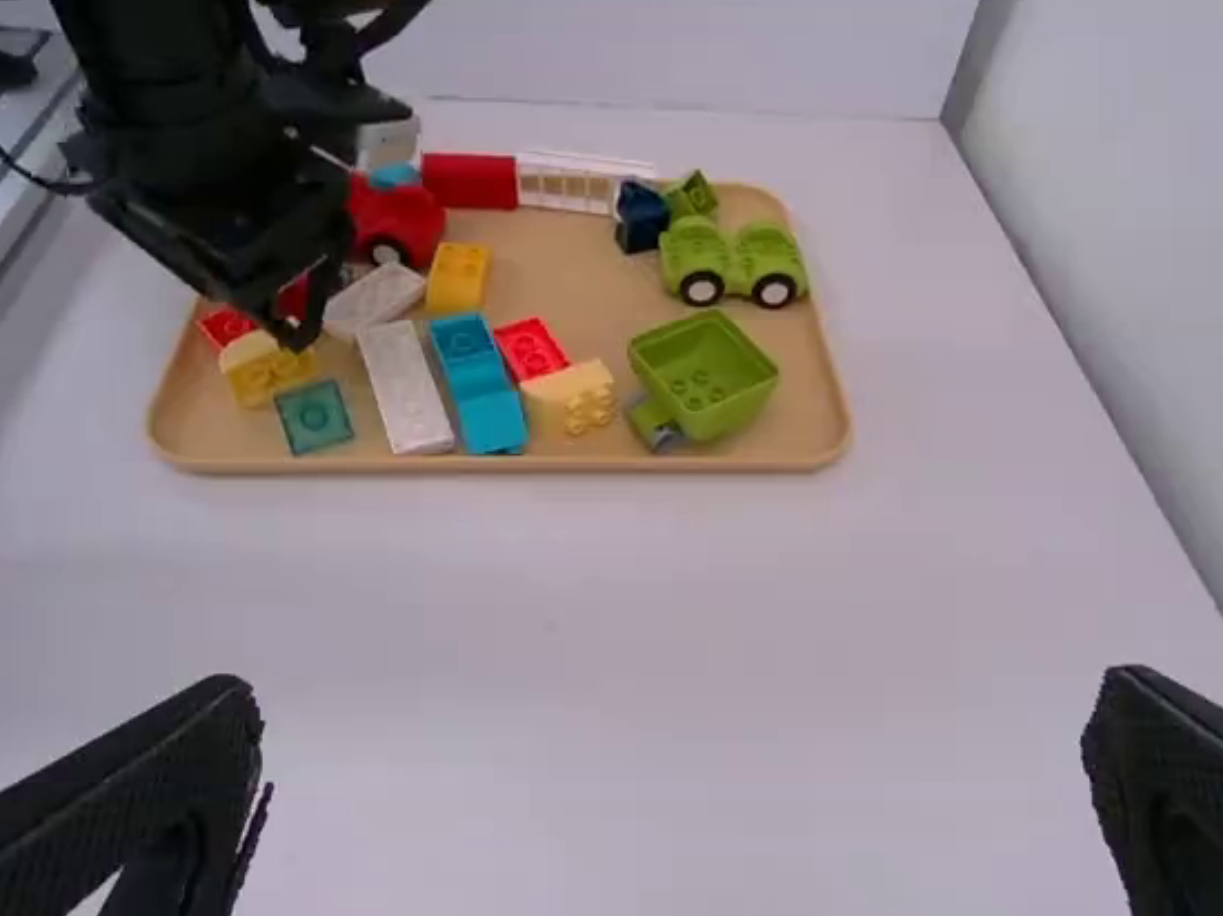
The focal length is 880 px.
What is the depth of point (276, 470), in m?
0.444
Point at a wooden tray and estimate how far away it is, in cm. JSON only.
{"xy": [561, 270], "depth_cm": 58.3}
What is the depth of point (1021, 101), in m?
0.700
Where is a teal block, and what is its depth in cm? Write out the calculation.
Location: (312, 412)
Opposite edges: (283, 428), (344, 407)
Apparent size = √((344 − 283)² + (428 − 407)²) = 65 px
Actual size ≈ 3.2 cm
Distance from the camera = focal length × actual size ÷ apparent size = 880 × 3.2 ÷ 65 = 43.3 cm
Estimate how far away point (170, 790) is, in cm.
7.8
